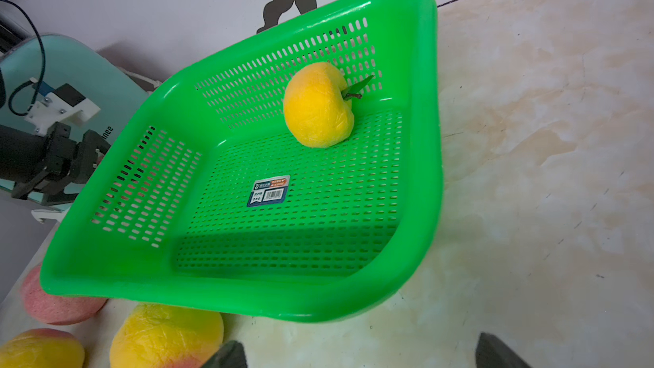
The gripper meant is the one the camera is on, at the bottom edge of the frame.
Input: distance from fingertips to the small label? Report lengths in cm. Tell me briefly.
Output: Something like 25.2 cm.
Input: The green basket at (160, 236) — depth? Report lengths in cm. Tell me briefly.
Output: Its depth is about 33.0 cm.
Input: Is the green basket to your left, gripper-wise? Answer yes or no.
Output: yes
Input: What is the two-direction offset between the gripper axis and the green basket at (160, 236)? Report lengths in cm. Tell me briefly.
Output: Go 24.9 cm to the left and 9.5 cm down.
